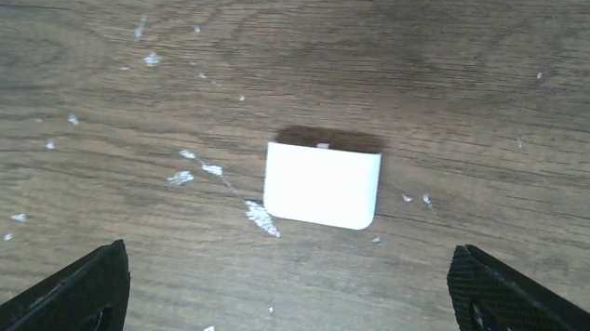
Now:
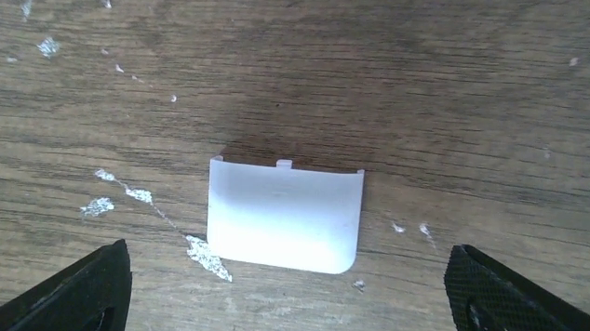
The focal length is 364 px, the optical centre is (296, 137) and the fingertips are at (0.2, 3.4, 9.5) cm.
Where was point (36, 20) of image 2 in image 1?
[144, 40]
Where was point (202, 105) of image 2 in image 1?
[262, 103]
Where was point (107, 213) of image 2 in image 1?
[187, 182]
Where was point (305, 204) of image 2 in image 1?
[337, 176]
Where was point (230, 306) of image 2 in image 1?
[277, 256]
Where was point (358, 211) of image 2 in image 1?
[376, 184]
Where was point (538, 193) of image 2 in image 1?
[513, 174]
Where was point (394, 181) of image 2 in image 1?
[404, 162]
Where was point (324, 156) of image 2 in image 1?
[352, 143]
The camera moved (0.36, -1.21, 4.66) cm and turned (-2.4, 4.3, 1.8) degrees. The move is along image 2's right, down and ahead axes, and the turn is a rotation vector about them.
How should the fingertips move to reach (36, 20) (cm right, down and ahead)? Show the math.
Same point in image 1: (144, 40)
Lens distortion: small
Without the rotation = (144, 40) rotated by (2.4, -4.3, -1.8) degrees = (105, 25)
Disparity in x = 105 - 36 = 69 px
Pixels from centre = 105 - 296 = -191 px
Depth = (focal length * move right - pixels from centre * move ahead) / disparity = (364 * 0.36 - (-191) * 4.66) / 69 = (131.04 - (-890.06)) / 69 = 1021.1 / 69 = 14.8 cm
Right of the camera = (x - centre x) * depth / focal length = (36 - 296) * 14.8 / 364 = -10.6 cm
Down from the camera = (y - centre y) * depth / focal length = (20 - 137) * 14.8 / 364 = -4.8 cm
Offset = (right, down, depth) - fingertips = (-10.6, -4.8, 14.8) - (0.2, 3.4, 9.5) = (-10.8, -8.2, 5.3) cm
Would the fingertips close on that exact spot? no
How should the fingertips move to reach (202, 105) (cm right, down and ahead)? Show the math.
Same point in image 1: (262, 103)
Lens distortion: small
Without the rotation = (262, 103) rotated by (2.4, -4.3, -1.8) degrees = (233, 89)
Disparity in x = 233 - 202 = 31 px
Pixels from centre = 233 - 296 = -63 px
Depth = (focal length * move right - pixels from centre * move ahead) / disparity = (364 * 0.36 - (-63) * 4.66) / 31 = (131.04 - (-293.58)) / 31 = 424.62 / 31 = 13.7 cm
Right of the camera = (x - centre x) * depth / focal length = (202 - 296) * 13.7 / 364 = -3.5 cm
Down from the camera = (y - centre y) * depth / focal length = (105 - 137) * 13.7 / 364 = -1.2 cm
Offset = (right, down, depth) - fingertips = (-3.5, -1.2, 13.7) - (0.2, 3.4, 9.5) = (-3.7, -4.6, 4.2) cm
Would the fingertips close on that exact spot? no
